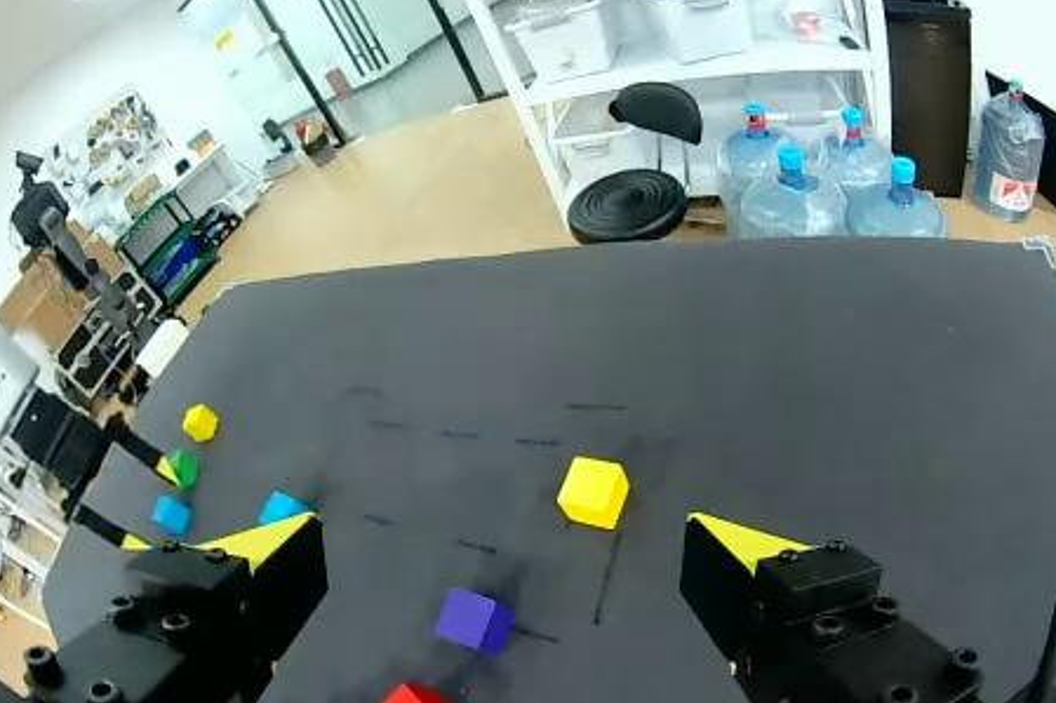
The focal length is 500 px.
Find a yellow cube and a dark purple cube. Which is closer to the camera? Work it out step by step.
Yellow cube: at (596, 487), depth: about 27.4 cm
Dark purple cube: at (471, 621), depth: about 24.0 cm
Comparison: 24.0 < 27.4
Closer: dark purple cube
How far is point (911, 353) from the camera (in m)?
0.262
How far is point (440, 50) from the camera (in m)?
3.307
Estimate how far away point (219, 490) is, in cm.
45.1
